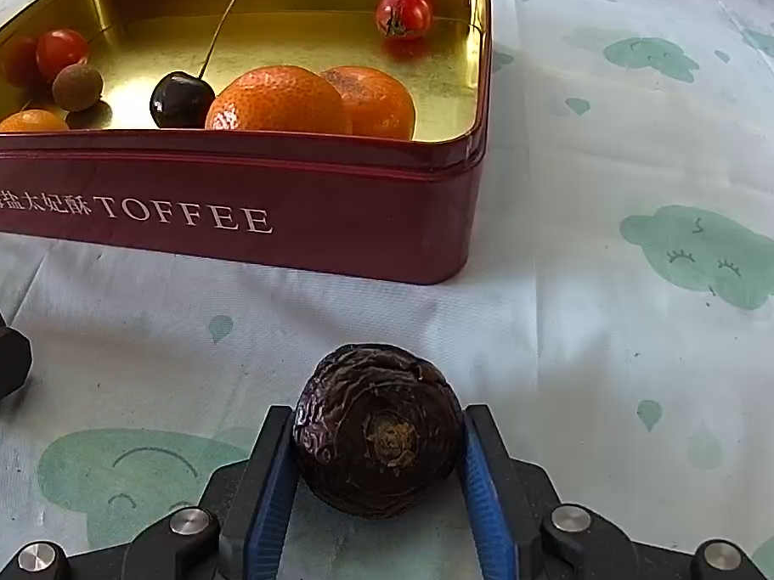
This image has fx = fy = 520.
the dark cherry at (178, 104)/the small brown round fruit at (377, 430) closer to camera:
The small brown round fruit
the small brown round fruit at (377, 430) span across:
4 cm
